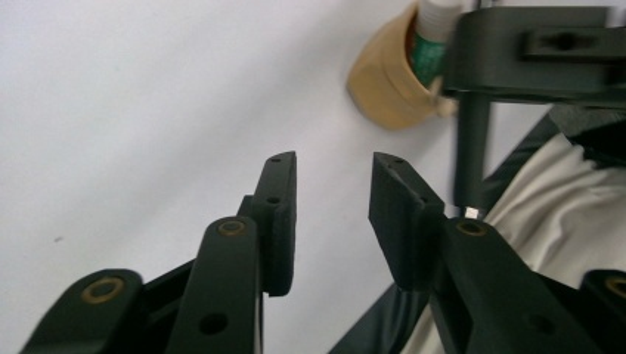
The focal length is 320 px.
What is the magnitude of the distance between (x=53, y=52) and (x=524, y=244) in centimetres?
41.9

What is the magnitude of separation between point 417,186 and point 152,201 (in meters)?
0.203

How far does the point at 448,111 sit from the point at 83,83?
0.235 meters

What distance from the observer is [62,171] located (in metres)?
0.214

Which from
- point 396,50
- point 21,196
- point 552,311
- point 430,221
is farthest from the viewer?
point 21,196

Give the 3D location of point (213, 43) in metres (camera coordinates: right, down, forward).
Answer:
(-0.073, -0.098, 0.233)

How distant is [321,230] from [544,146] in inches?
10.12

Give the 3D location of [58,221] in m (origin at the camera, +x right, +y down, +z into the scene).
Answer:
(-0.173, 0.030, 0.215)

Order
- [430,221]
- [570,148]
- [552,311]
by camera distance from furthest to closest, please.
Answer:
[570,148] > [430,221] > [552,311]

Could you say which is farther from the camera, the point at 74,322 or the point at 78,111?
the point at 78,111

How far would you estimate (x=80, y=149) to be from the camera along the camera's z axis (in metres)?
0.216

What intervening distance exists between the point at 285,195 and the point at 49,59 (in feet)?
0.733

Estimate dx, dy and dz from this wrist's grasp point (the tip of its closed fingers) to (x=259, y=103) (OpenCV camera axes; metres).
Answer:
(-0.051, -0.063, 0.130)

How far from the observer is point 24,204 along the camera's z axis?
0.689 feet

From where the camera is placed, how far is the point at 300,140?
0.252m

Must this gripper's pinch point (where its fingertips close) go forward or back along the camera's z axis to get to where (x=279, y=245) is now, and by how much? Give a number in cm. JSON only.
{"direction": "back", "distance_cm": 3.3}

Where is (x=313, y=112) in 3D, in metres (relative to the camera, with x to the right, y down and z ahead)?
(0.000, -0.051, 0.253)

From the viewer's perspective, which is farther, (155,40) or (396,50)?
(155,40)

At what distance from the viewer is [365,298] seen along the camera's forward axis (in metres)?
0.272

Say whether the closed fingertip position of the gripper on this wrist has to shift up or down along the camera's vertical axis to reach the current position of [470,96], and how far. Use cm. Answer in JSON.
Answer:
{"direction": "up", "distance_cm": 3.4}

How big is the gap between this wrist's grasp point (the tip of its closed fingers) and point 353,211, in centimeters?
15.5

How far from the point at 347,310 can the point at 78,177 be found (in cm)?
22.5

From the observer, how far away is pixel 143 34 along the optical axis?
0.222 metres

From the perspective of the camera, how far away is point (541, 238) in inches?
12.09

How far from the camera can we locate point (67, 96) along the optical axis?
8.38 inches

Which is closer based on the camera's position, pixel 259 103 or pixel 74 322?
pixel 74 322

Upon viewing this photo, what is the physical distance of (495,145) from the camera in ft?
0.966
